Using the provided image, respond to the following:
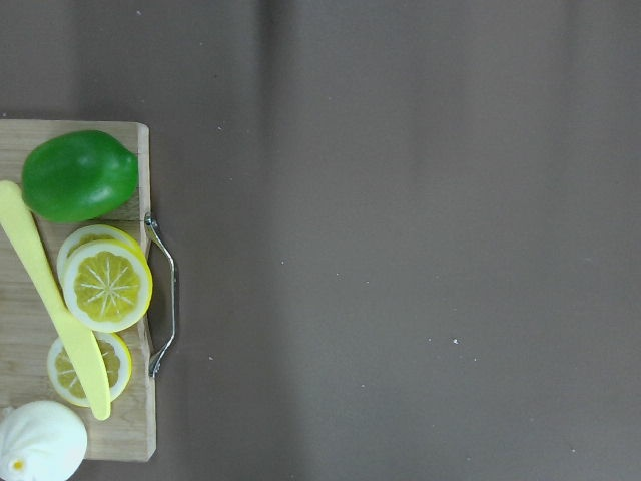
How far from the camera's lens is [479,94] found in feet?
1.02

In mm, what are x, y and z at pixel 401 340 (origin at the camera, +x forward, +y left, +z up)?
(333, -57, -73)

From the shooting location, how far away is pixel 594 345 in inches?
13.02

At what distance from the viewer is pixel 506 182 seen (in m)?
0.32

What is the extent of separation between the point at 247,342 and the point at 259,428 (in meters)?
0.07

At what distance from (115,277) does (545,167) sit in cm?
29.5

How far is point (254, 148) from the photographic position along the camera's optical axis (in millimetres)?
318

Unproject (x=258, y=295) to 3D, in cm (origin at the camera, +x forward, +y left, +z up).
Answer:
(33.1, 4.5, -4.0)

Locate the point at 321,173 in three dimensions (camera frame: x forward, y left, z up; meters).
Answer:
(0.319, 0.001, 0.045)

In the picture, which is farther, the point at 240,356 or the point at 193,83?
the point at 240,356

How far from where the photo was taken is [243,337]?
33.5 cm

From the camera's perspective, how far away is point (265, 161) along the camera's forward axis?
319 millimetres

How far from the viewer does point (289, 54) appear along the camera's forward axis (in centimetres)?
31.0

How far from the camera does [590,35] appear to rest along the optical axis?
30.4cm

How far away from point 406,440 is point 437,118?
0.23m

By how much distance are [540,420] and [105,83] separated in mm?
389

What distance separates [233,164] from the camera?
1.048 ft

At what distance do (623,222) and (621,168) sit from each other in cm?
3.7

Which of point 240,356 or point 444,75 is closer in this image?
point 444,75

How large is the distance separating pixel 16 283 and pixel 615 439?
443 mm

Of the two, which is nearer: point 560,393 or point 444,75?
point 444,75
